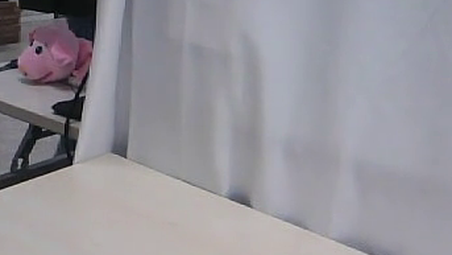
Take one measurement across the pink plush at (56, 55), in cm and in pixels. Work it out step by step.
True span ≈ 11.2 cm
Edge pixels: (44, 82), (69, 31)
Span in the image = √((69 − 44)² + (82 − 31)²) = 57 px
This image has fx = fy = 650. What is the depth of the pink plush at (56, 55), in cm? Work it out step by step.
Depth = focal length × true span / span in the image = 650 × 11.2 / 57 = 127.7 cm
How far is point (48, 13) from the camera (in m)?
1.262
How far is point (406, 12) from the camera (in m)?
0.727
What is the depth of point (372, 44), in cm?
75.8
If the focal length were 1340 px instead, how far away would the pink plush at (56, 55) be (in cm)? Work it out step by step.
Depth = focal length × true span / span in the image = 1340 × 11.2 / 57 = 263.3 cm
